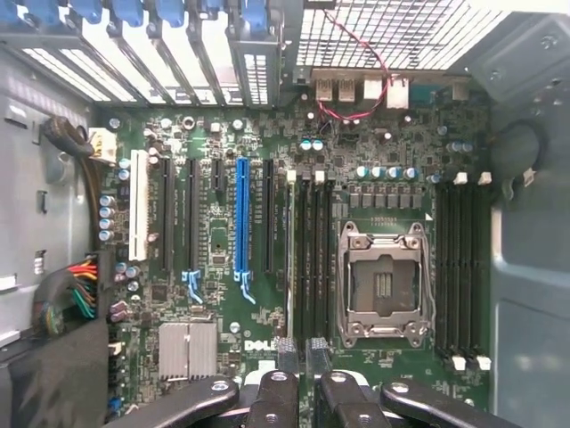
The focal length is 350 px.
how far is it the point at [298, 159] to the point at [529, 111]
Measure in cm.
17.1 cm
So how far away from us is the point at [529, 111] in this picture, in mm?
247 mm
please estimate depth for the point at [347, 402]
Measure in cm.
9.1 cm
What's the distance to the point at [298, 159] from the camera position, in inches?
11.4 in
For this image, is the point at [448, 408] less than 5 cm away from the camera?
No
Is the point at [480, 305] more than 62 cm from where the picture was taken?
No
